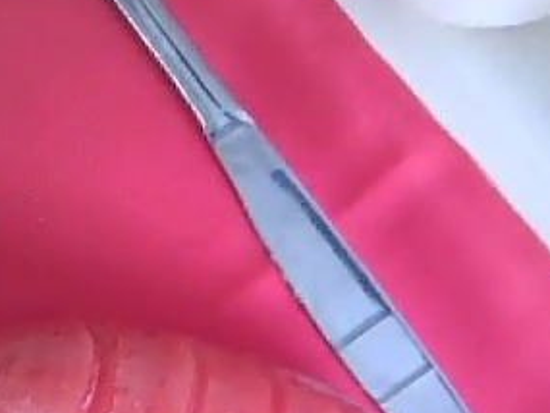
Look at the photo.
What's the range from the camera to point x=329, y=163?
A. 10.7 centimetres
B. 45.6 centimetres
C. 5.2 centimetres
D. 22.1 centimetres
D.
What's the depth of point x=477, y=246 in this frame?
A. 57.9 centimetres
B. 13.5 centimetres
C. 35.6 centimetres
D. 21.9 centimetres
D.
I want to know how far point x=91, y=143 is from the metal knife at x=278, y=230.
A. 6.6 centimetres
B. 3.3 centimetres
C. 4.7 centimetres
C.
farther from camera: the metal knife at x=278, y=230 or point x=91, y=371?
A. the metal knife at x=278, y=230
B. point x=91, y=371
A.
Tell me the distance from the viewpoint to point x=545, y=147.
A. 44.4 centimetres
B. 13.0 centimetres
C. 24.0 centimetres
C.
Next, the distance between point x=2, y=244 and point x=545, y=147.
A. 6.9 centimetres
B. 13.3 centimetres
B.
